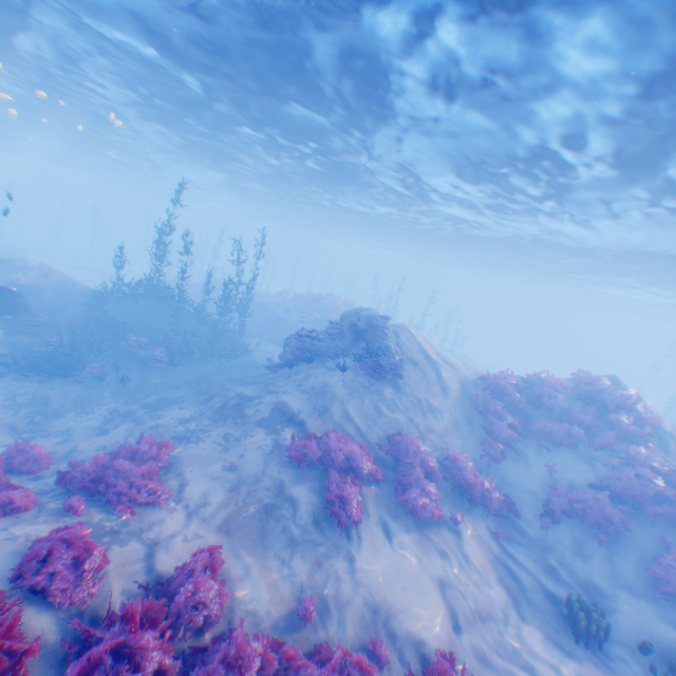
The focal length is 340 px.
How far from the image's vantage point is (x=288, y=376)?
13414 mm

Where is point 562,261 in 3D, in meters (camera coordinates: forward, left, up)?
(31.64, -21.01, 7.17)

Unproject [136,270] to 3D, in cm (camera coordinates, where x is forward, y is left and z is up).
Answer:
(5028, 2993, 998)

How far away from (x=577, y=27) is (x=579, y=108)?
10.9 ft

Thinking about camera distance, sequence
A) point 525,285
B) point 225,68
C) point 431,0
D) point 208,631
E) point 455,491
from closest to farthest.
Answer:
point 208,631 < point 431,0 < point 455,491 < point 225,68 < point 525,285

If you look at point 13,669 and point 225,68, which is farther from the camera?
point 225,68

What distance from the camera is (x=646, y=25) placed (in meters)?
7.48

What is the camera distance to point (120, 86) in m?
17.8

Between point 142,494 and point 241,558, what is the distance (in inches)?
102

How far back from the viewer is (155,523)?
7066mm

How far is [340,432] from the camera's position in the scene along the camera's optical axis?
11.1 m

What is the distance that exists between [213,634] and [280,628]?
4.44 feet

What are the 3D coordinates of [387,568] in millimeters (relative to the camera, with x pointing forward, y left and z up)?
(7594, -1103, -5185)

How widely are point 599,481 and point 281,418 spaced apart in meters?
10.7

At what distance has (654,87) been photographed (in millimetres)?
9078

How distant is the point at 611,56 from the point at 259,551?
14.4 meters

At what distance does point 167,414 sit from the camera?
1243cm

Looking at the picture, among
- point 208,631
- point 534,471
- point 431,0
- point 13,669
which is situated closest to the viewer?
point 13,669

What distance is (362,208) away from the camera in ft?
102

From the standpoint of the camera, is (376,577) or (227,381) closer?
(376,577)

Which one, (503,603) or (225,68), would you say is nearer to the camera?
(503,603)

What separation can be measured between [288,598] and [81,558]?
11.8ft

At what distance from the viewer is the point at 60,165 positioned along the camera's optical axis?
176 ft
